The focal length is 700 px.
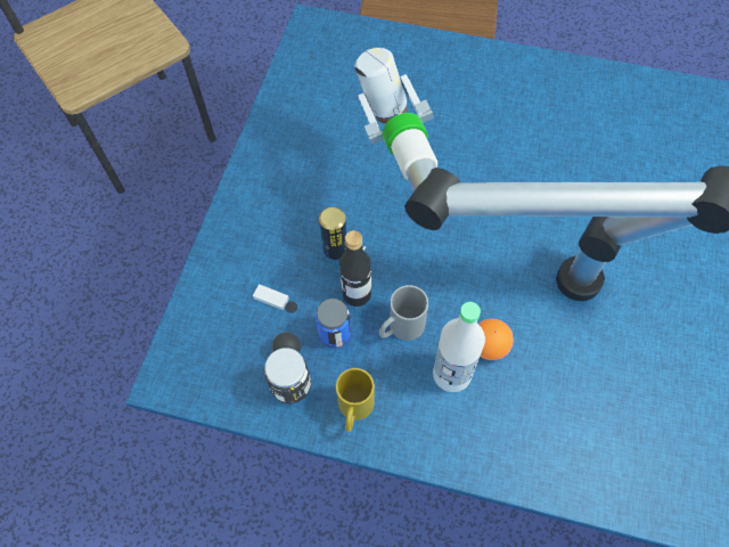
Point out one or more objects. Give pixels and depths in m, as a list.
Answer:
- jar (287, 375): 1.277 m
- mug (354, 392): 1.367 m
- bottle (355, 271): 1.324 m

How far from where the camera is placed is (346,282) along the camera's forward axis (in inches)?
53.75

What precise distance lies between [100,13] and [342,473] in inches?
64.95

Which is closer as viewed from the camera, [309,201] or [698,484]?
[698,484]

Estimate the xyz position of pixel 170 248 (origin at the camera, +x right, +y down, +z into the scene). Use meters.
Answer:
(-0.665, -0.084, 2.411)

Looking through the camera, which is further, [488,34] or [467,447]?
[488,34]

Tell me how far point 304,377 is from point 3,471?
129.2 cm

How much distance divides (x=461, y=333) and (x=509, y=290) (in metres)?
0.339

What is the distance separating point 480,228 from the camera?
153.6cm

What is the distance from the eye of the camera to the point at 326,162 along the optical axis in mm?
1623

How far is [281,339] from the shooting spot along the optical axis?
4.477 ft

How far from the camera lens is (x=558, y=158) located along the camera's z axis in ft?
5.308

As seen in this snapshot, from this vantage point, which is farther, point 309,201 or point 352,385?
point 309,201

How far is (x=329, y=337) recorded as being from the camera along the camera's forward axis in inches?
53.59

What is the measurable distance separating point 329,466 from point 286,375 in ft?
2.887

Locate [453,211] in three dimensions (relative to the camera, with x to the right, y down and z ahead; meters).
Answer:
(0.145, -0.101, 1.144)

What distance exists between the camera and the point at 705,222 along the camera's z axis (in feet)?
3.531

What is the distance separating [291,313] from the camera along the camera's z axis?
1.450m
